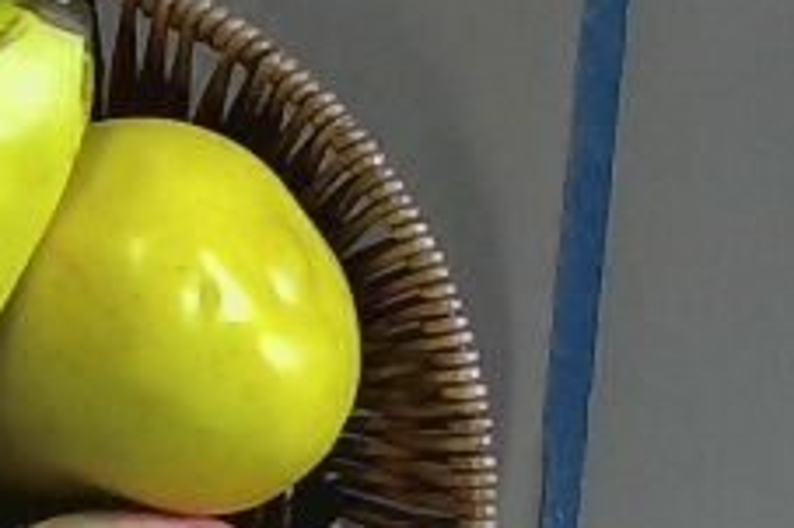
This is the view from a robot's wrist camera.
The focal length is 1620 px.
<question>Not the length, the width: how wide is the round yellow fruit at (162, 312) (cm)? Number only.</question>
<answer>6</answer>
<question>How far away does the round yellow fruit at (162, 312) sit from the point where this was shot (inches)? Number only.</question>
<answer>11</answer>
